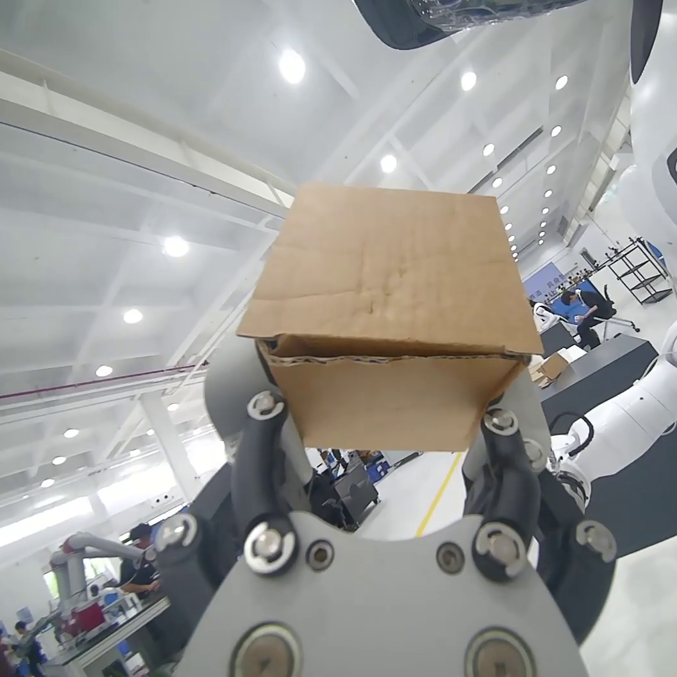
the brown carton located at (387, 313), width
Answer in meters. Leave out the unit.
0.08
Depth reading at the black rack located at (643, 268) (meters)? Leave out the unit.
5.43
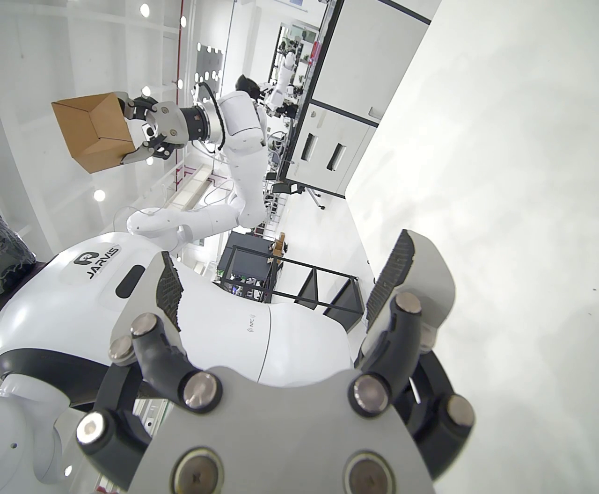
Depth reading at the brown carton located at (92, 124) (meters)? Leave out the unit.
0.30
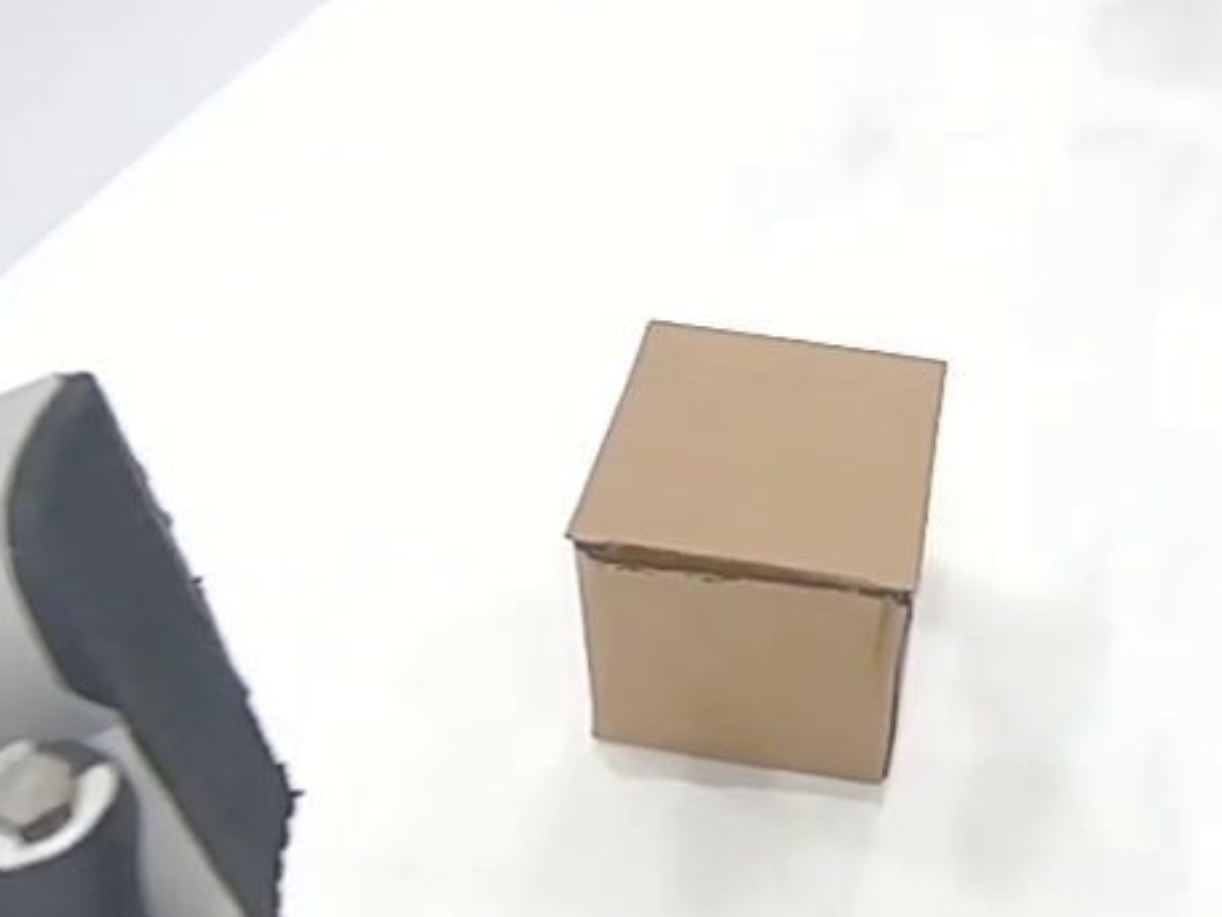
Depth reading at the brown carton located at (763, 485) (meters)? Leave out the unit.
0.31
